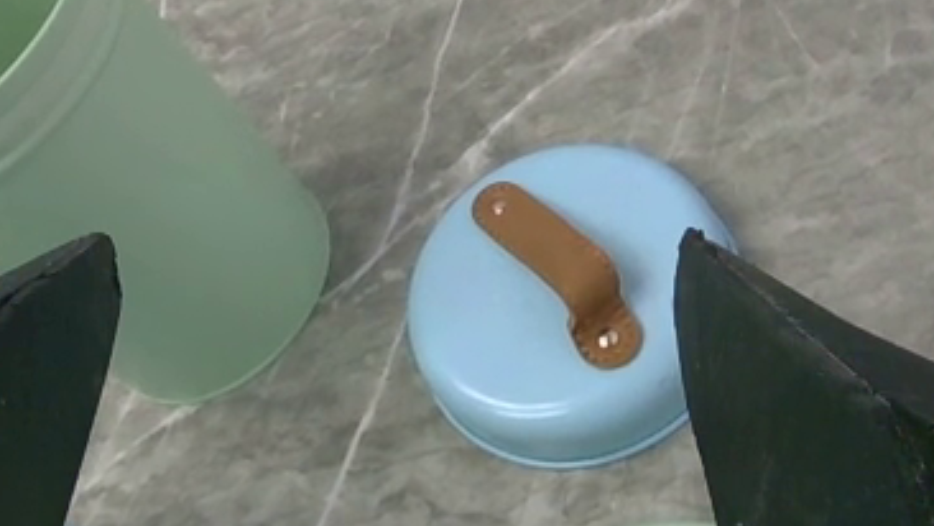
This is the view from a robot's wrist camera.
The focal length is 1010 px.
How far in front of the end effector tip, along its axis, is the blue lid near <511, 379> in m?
0.057 metres
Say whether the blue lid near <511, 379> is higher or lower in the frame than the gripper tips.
lower
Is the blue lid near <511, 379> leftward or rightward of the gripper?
right
